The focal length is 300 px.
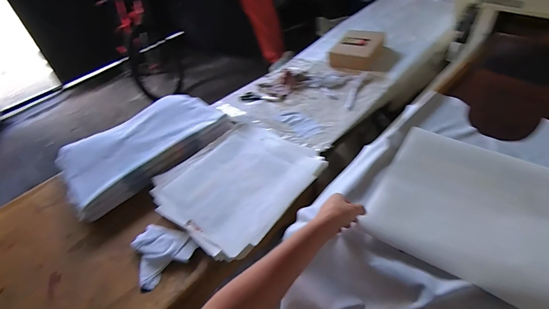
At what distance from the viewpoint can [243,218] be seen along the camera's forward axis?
783 mm

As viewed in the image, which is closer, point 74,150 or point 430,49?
point 74,150

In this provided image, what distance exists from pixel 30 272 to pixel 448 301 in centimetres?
102.2

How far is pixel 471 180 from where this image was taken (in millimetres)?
640

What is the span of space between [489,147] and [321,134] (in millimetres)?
554

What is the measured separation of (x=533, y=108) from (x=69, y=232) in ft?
4.42

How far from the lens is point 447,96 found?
824mm

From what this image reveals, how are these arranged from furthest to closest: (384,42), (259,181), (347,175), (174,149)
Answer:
(384,42) → (174,149) → (259,181) → (347,175)

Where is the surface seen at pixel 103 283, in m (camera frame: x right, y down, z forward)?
(-0.440, 0.330, 0.769)

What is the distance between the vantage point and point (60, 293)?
778mm

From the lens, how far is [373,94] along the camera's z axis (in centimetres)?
126.2

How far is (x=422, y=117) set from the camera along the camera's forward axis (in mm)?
772

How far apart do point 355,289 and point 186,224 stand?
0.47 meters

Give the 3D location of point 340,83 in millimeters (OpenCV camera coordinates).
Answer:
(297, -320, 1346)

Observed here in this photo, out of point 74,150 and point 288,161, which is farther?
point 74,150

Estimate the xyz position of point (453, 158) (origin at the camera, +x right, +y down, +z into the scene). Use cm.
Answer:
(40.8, 0.9, 68.3)

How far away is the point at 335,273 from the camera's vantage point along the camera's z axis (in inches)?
21.25

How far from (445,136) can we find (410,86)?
2.437 feet

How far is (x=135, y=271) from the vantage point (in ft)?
2.53

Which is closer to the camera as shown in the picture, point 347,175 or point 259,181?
point 347,175

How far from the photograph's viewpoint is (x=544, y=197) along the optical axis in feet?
1.90

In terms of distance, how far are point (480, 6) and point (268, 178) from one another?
1.00 meters

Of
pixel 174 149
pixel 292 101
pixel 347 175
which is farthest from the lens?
pixel 292 101
